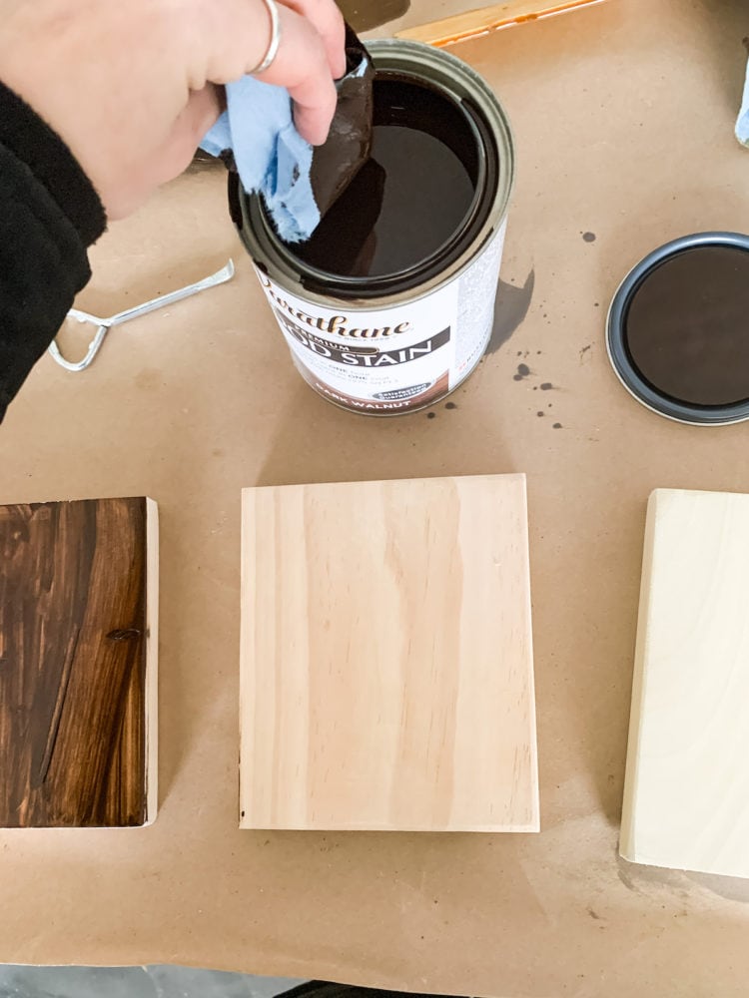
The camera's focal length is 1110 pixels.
- The point at [145, 622] and the can of wood stain at pixel [397, 244]: distance? Measure in centimetres. Answer in JSON.
- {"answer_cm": 22.7}
- Looking at this photo, what's the depth of the point at [126, 258]? Measure in centimetres. Answer in JSON.
- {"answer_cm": 59.7}
- Could you tell me how far apart the metal can rim at pixel [502, 193] and the unstained pine wood block at pixel [386, 658] really are? Measure in centimetres. Answer in JSON.
- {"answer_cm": 22.4}
- At what distance from the camera does the unstained pine wood block at pixel [386, 658] appear? Measure in centimetres. Answer in JSON.
- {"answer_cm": 52.9}
- how far away is the metal can rim from the camera in this shot
Measure in centimetres. Answer in JSON.
- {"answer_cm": 42.3}
- What is the distance between the camera and the point at [145, 622]? Measure in centimetres. Answer in JSON.
- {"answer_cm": 54.8}
- Determine whether the can of wood stain at pixel [397, 244] is positioned at a distance of less than 90 cm from the camera. Answer in JSON.
- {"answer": true}
